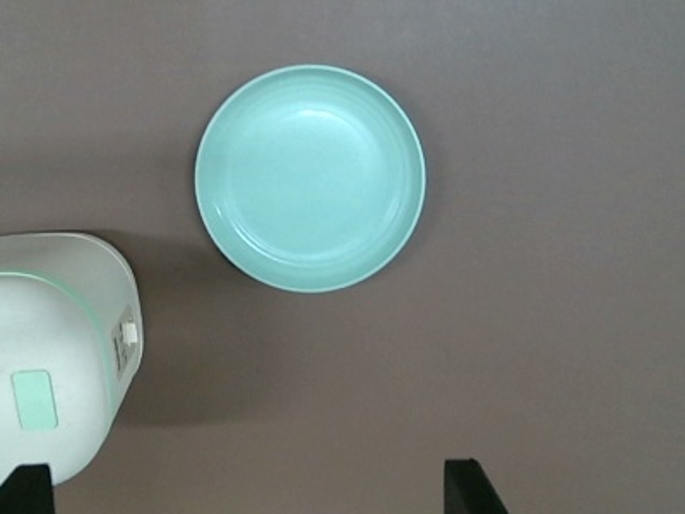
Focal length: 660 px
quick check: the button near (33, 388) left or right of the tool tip That's left.
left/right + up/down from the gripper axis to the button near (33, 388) Shift 7 in left and 4 in down.
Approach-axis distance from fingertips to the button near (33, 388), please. Still 11 in.
